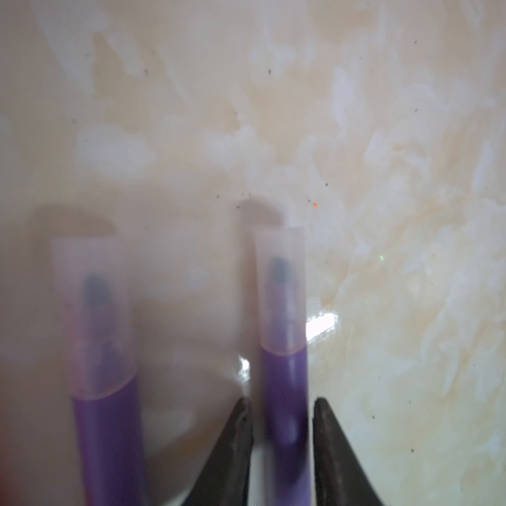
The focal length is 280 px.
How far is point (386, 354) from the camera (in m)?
0.123
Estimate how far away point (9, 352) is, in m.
0.071
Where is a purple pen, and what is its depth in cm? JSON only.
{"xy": [286, 461], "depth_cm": 9.5}
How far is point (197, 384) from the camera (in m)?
0.091
